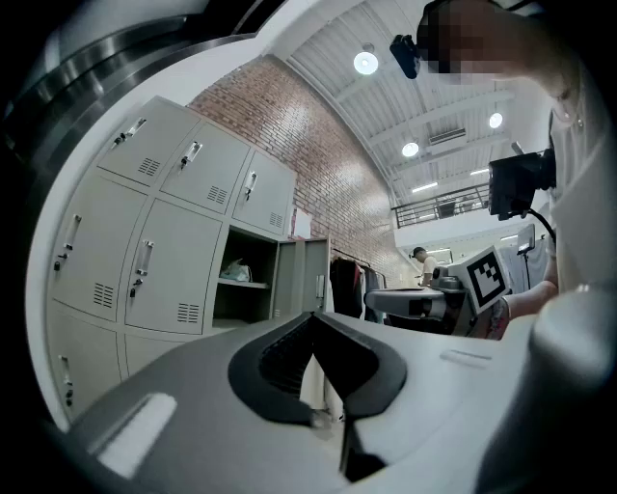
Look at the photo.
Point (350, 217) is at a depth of 2.27 meters.
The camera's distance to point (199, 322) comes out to 0.39 meters.
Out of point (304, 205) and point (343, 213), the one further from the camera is point (343, 213).
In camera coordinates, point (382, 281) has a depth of 1.58 meters.
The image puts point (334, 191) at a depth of 2.02 meters.
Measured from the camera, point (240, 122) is 1.03 meters away.
